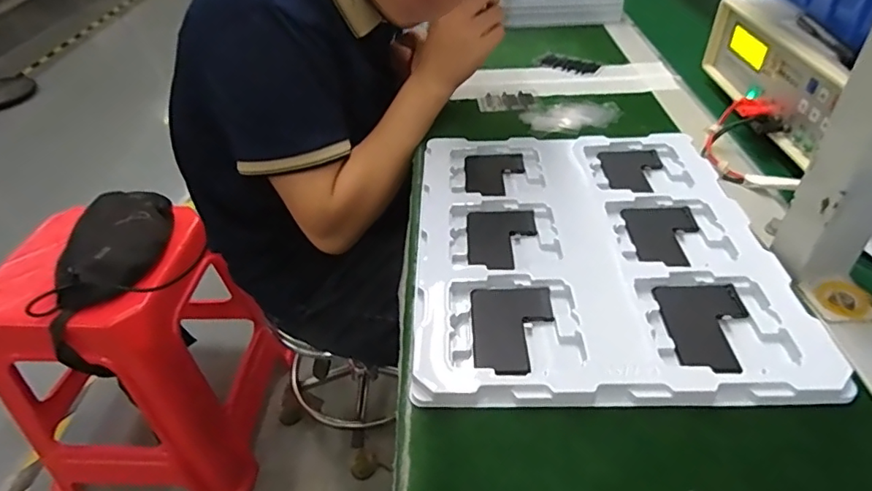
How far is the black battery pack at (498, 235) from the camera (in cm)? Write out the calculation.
Opposite edges: (466, 232), (537, 232)
Real size ≈ 6.2 cm
Size in pixels = 537 - 466 = 71 px
Focal length ≈ 530 px
Depth = focal length × real size / size in pixels = 530 × 6.2 / 71 = 46.3 cm
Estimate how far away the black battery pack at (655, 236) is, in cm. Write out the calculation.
Opposite edges: (625, 228), (699, 228)
Real size ≈ 6.3 cm
Size in pixels = 699 - 625 = 74 px
Depth = focal length × real size / size in pixels = 530 × 6.3 / 74 = 45.1 cm
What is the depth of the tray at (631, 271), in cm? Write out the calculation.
Opposite edges: (408, 377), (851, 371)
Real size ≈ 38.3 cm
Size in pixels = √((851 - 408)² + (377 - 371)²) = 443 px
Depth = focal length × real size / size in pixels = 530 × 38.3 / 443 = 45.8 cm
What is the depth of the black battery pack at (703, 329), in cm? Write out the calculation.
Opposite edges: (660, 314), (748, 314)
Real size ≈ 6.3 cm
Size in pixels = 748 - 660 = 88 px
Depth = focal length × real size / size in pixels = 530 × 6.3 / 88 = 37.9 cm
